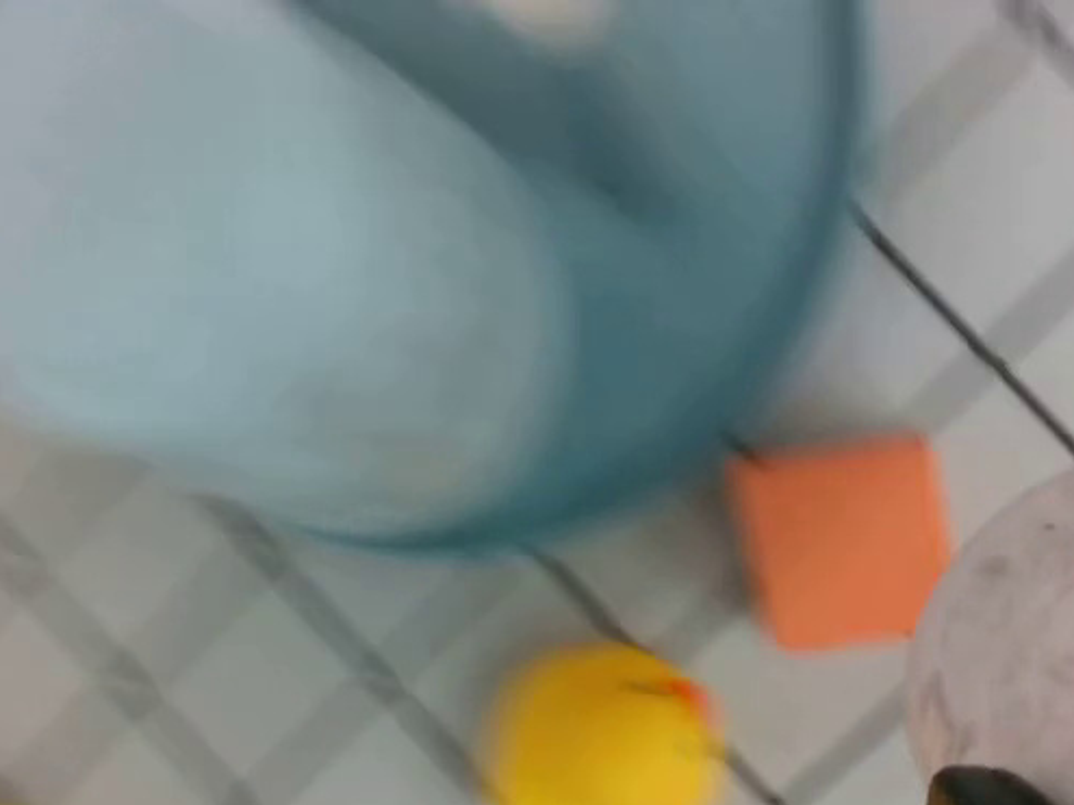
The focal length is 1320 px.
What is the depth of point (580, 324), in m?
0.307
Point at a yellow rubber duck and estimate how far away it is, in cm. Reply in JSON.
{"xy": [604, 769], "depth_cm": 27.2}
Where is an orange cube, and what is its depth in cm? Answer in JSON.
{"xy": [845, 526], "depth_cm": 26.6}
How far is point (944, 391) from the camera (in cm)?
29.6
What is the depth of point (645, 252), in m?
0.303
